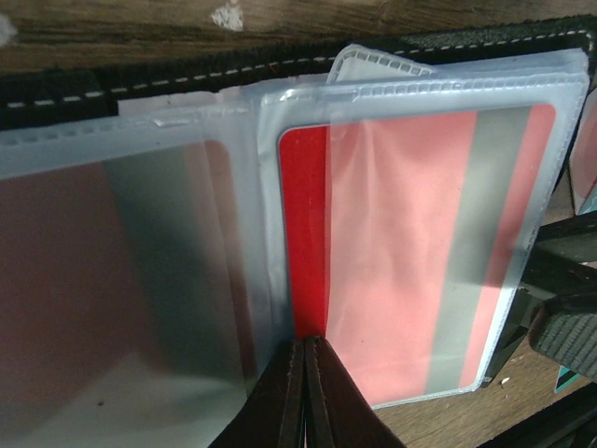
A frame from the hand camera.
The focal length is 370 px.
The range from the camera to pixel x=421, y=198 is 7.6 centimetres.
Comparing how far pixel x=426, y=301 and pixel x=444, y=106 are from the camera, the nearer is pixel x=444, y=106.
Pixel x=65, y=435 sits 8.1 centimetres from the camera.
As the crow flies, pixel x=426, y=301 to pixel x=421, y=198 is 3.0 centimetres.
